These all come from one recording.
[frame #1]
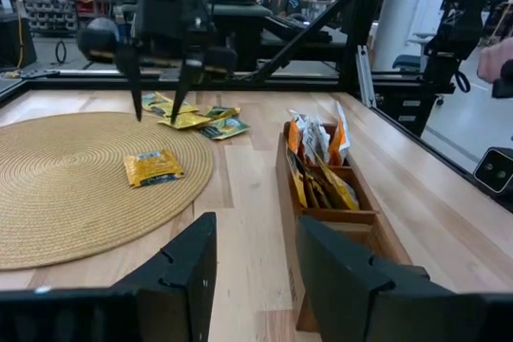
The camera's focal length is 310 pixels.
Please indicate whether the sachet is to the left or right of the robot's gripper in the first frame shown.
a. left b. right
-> a
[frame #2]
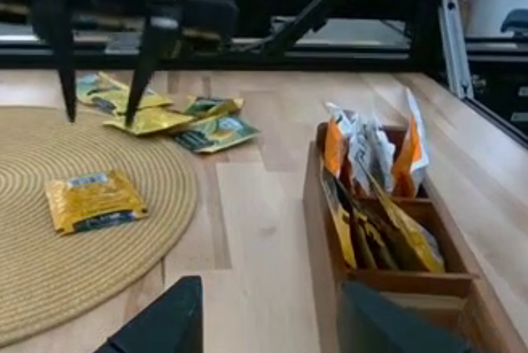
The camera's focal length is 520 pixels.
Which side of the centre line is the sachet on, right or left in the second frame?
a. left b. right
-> a
